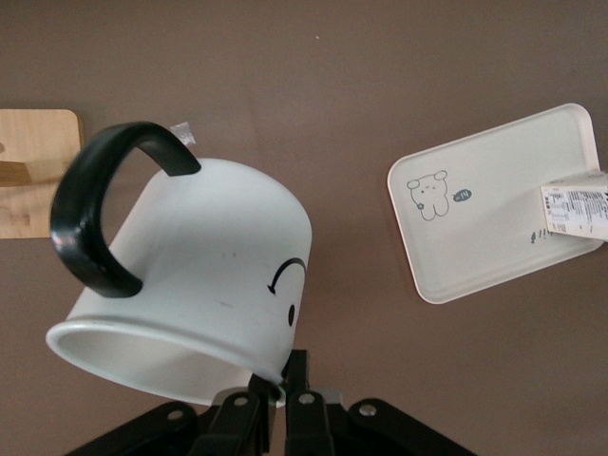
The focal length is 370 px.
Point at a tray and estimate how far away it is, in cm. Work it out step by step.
Location: (465, 195)
Edges: (480, 133), (526, 273)
Apparent size = sqrt((526 - 480)**2 + (273 - 133)**2) = 147 px
Actual size ~ 22.0 cm
Distance = focal length * actual size / apparent size = 370 * 22.0 / 147 = 55.4 cm
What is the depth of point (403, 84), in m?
0.497
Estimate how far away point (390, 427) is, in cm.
10.0
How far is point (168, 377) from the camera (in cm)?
17.9
